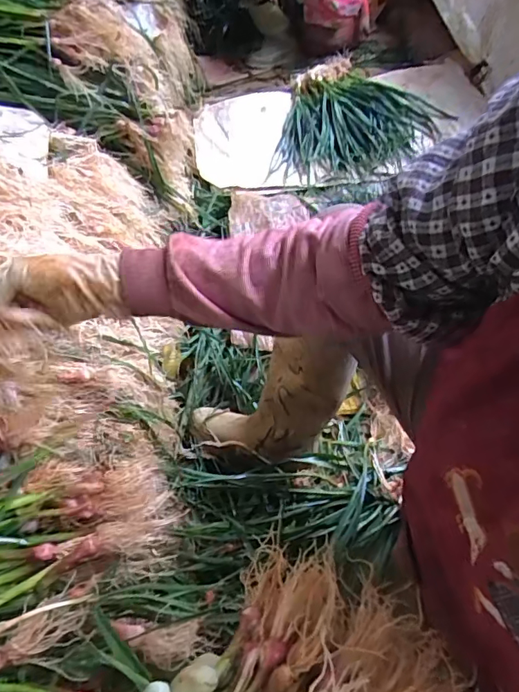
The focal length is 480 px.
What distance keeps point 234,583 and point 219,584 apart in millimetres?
21

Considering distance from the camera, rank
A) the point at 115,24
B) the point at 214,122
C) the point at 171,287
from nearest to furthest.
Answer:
the point at 171,287, the point at 115,24, the point at 214,122

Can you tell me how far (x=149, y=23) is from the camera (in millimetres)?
1276

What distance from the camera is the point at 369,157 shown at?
1340 mm

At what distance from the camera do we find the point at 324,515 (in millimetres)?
741

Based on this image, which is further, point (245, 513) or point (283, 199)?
point (283, 199)

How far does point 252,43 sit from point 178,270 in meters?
1.881

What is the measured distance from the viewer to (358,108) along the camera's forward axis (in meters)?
1.443

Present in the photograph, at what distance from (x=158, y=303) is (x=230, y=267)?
0.076 m

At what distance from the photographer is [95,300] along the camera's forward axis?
0.438 meters

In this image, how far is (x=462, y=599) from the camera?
0.302m

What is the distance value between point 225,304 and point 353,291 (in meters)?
0.119

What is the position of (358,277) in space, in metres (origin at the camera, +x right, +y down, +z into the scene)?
(0.071, -0.049, 0.350)

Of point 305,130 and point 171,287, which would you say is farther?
point 305,130

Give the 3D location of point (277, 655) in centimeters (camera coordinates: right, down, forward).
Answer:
(1.0, 18.0, 28.2)

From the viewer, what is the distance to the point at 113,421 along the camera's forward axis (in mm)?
610

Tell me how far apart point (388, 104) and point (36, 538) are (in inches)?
58.00

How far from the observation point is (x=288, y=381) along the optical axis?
716mm

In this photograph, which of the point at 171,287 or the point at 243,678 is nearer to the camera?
the point at 243,678

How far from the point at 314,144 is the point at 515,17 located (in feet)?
2.113

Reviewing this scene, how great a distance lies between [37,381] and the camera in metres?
0.564

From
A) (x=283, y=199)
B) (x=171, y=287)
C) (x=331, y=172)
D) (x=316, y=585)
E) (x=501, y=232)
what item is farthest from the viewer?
(x=331, y=172)

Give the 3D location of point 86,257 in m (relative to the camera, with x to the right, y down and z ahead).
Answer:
(-0.155, -0.079, 0.433)
